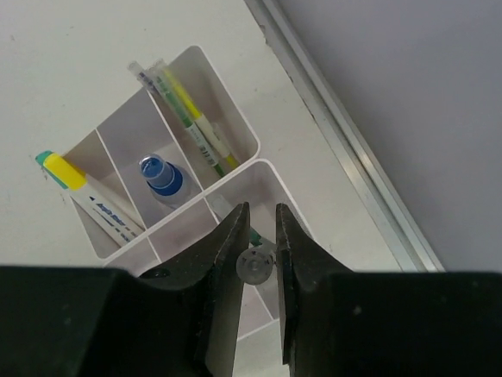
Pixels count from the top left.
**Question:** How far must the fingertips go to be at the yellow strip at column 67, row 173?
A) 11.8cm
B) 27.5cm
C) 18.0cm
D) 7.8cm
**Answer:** C

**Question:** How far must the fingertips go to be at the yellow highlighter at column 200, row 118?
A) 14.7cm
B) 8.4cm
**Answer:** A

